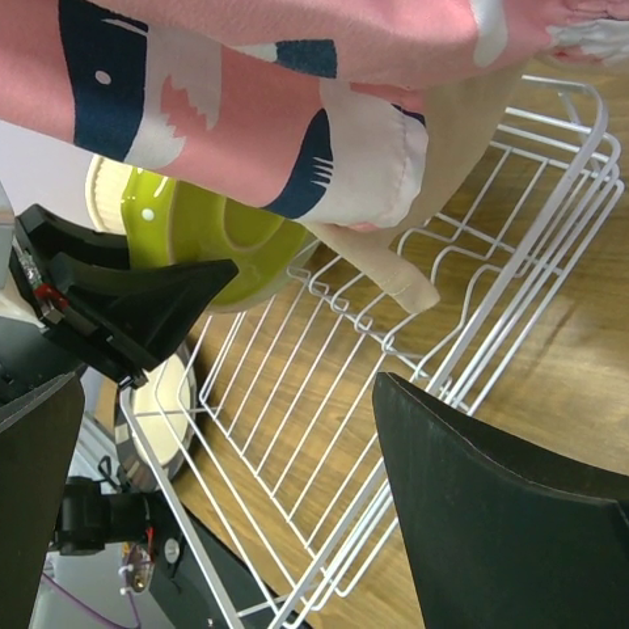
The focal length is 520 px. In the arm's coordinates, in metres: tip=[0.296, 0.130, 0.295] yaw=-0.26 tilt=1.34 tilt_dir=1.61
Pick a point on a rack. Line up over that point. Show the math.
Rack: at (287, 481)
Where the gripper would land: (584, 436)
Gap right in the image: about -0.267 m
Gap up in the image: about -0.020 m
Image right, in the arm's axes = (cos(yaw), sin(yaw)) = (cos(-0.26), sin(-0.26)) = (0.966, -0.257)
Image up, in the arm's axes = (-sin(yaw), cos(yaw)) = (0.257, 0.966)
Move = gap right * image right + gap up * image up = -0.267 * (0.966, -0.257) + (-0.020) * (0.257, 0.966) = (-0.263, 0.049) m
Goal = tip + move = (0.296, 0.130) + (-0.263, 0.049) = (0.033, 0.179) m
Distance to move = sqrt((-0.263)^2 + 0.049^2) = 0.268 m
Already lined up (within 0.02 m)? 0.268 >= 0.02, so no
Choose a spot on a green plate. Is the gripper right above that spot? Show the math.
Green plate: at (177, 222)
Where the gripper would land: (584, 436)
Gap right in the image: about -0.108 m
Gap up in the image: about 0.116 m
Image right, in the arm's axes = (cos(yaw), sin(yaw)) = (cos(-0.26), sin(-0.26)) = (0.966, -0.257)
Image up, in the arm's axes = (-sin(yaw), cos(yaw)) = (0.257, 0.966)
Move = gap right * image right + gap up * image up = -0.108 * (0.966, -0.257) + 0.116 * (0.257, 0.966) = (-0.075, 0.140) m
Goal = tip + move = (0.296, 0.130) + (-0.075, 0.140) = (0.221, 0.270) m
Distance to move = sqrt((-0.075)^2 + 0.140^2) = 0.159 m
Lined up (within 0.02 m)? 0.159 >= 0.02, so no
